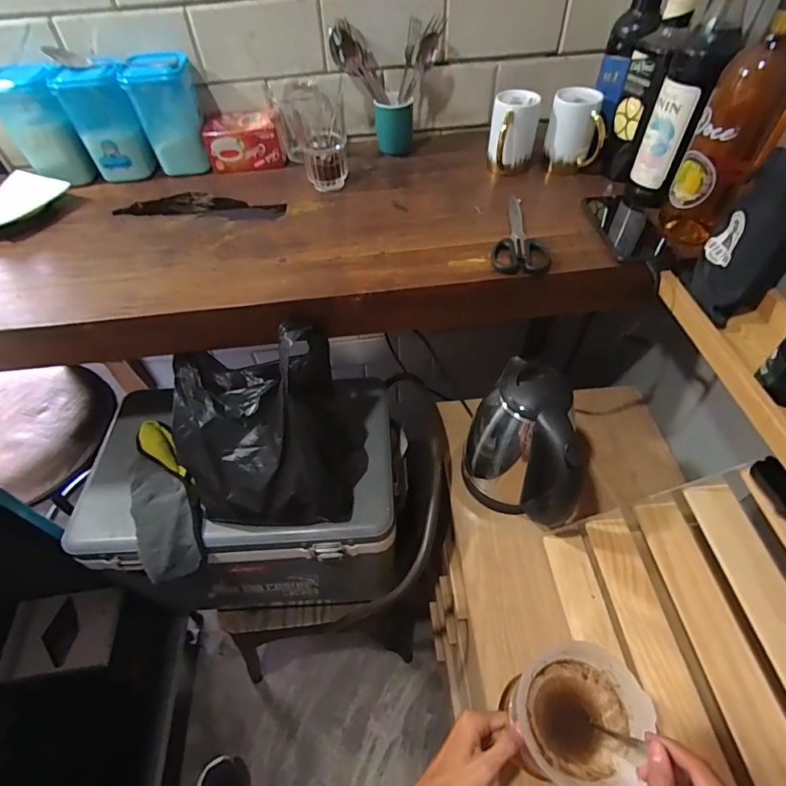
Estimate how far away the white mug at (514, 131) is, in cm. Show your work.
Opposite edges: (520, 89), (506, 174)
Actual span parallel to the image plane ≈ 13.6 cm
Span in the image = √((520 − 506)² + (174 − 89)²) = 86 px
Focal length ≈ 450 px
Distance from the camera = focal length × actual span ÷ span in the image = 450 × 13.6 ÷ 86 = 71.2 cm
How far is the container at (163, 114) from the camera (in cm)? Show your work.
Opposite edges: (149, 53), (179, 176)
Actual span parallel to the image plane ≈ 20.5 cm
Span in the image = √((179 − 149)² + (176 − 53)²) = 127 px
Distance from the camera = focal length × actual span ÷ span in the image = 450 × 20.5 ÷ 127 = 72.6 cm
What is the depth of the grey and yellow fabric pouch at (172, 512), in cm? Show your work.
Opposite edges: (149, 420), (178, 578)
Actual span parallel to the image plane ≈ 25.3 cm
Span in the image = √((178 − 149)² + (578 − 420)²) = 161 px
Distance from the camera = focal length × actual span ÷ span in the image = 450 × 25.3 ÷ 161 = 70.7 cm
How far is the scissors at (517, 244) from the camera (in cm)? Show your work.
Opposite edges: (514, 196), (514, 274)
Actual span parallel to the image plane ≈ 10.9 cm
Span in the image = 274 − 196 = 78 px
Distance from the camera = focal length × actual span ÷ span in the image = 450 × 10.9 ÷ 78 = 62.9 cm
